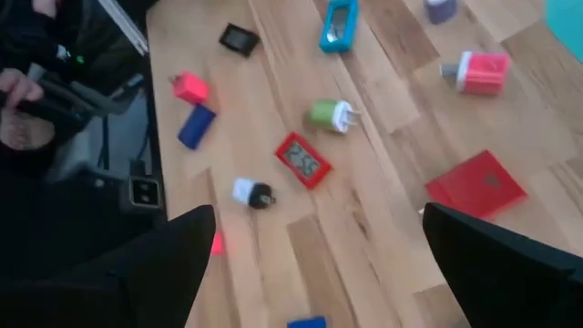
Rotate the picture so its right edge becomes the top. Is the blue clock now below or above the red charger block at x=189, y=86? Answer in JSON.
=> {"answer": "above"}
If the photo were rotated 90 degrees counterclockwise, would the red charger block at x=189, y=86 appear above or below the blue clock? Answer in JSON.
=> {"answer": "below"}
If a horizontal line swept up the image from its bottom edge, which would it touch first, the blue clock or the red charger block at x=189, y=86? Answer in JSON.
=> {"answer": "the red charger block"}
